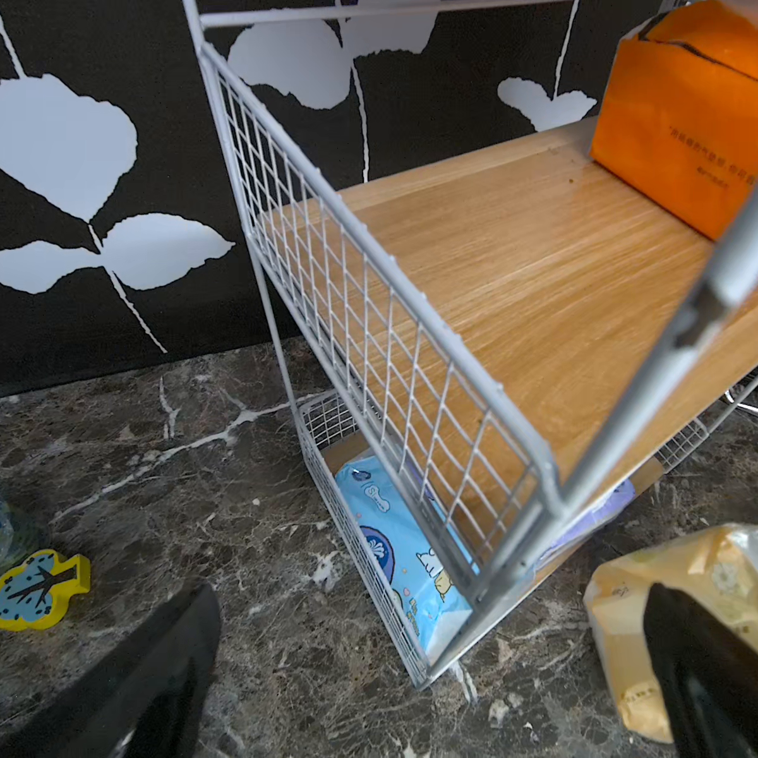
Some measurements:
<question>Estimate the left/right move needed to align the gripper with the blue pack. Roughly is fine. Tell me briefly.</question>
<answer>Close to 5mm left.</answer>
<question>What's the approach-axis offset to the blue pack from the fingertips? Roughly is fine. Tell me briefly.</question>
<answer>130mm more.</answer>
